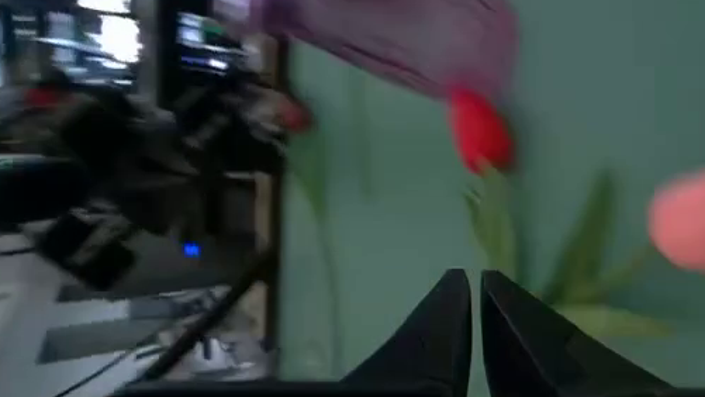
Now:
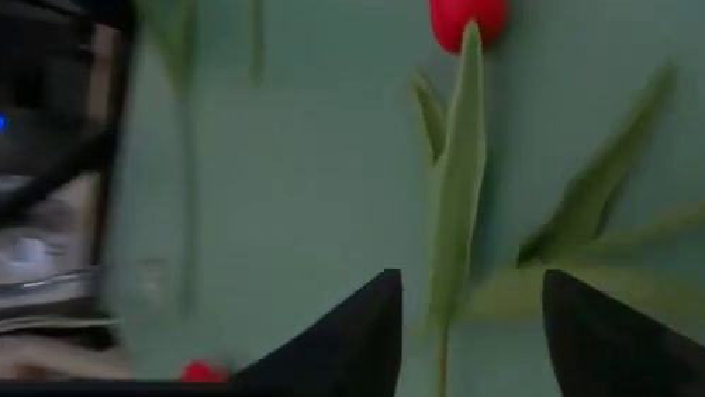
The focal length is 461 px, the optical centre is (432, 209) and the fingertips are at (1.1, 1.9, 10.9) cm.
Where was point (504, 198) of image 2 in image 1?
[530, 266]
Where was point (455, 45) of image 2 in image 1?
[477, 170]
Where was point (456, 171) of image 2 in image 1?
[493, 252]
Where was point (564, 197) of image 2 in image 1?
[558, 262]
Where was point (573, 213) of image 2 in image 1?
[570, 271]
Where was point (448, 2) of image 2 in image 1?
[465, 144]
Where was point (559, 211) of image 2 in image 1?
[556, 271]
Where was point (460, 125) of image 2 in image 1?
[493, 222]
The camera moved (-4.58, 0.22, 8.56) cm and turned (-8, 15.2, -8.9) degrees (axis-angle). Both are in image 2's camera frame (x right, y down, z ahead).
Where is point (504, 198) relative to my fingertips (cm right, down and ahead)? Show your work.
Same point in image 1: (530, 266)
Lens distortion: small
Corrected for the turn = (530, 266) rotated by (8, -15.2, 8.9) degrees = (401, 205)
Shift in x = 401 - 504 = -103 px
Pixels from centre = 401 - 432 = -31 px
Depth = (focal length * move right - pixels from centre * move ahead) / shift = (461 * (-4.58) - (-31) * 8.56) / (-103) = (-2111.38 - (-265.36)) / (-103) = -1846.02 / (-103) = 17.9 cm
Right of the camera = (x - centre x) * depth / focal length = (504 - 432) * 17.9 / 461 = 2.8 cm
Down from the camera = (y - centre y) * depth / focal length = (198 - 209) * 17.9 / 461 = -0.4 cm
Offset = (right, down, depth) - fingertips = (2.8, -0.4, 17.9) - (1.1, 1.9, 10.9) = (1.7, -2.3, 7.0) cm
Is that point where the fingertips would close? no
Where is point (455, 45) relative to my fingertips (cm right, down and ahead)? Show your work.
Same point in image 1: (477, 170)
Lens distortion: small
Corrected for the turn = (477, 170) rotated by (8, -15.2, 8.9) degrees = (365, 101)
Shift in x = 365 - 455 = -90 px
Pixels from centre = 365 - 432 = -67 px
Depth = (focal length * move right - pixels from centre * move ahead) / shift = (461 * (-4.58) - (-67) * 8.56) / (-90) = (-2111.38 - (-573.52)) / (-90) = -1537.86 / (-90) = 17.1 cm
Right of the camera = (x - centre x) * depth / focal length = (455 - 432) * 17.1 / 461 = 0.9 cm
Down from the camera = (y - centre y) * depth / focal length = (45 - 209) * 17.1 / 461 = -6.1 cm
Offset = (right, down, depth) - fingertips = (0.9, -6.1, 17.1) - (1.1, 1.9, 10.9) = (-0.2, -8.0, 6.2) cm
Is that point where the fingertips would close? no
